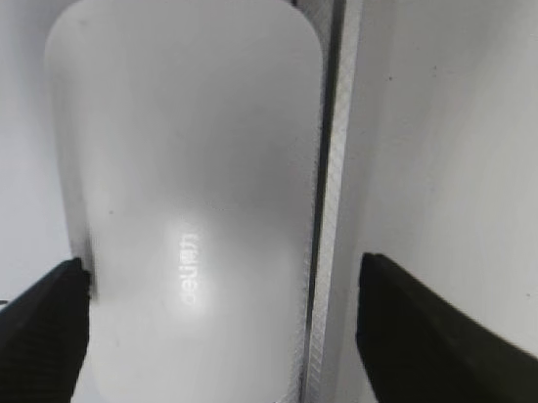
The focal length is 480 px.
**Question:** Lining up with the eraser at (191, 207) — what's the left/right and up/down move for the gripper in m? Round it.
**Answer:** 0.01 left, 0.02 up

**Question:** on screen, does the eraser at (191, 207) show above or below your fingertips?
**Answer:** above

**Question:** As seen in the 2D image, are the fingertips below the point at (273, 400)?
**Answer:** no

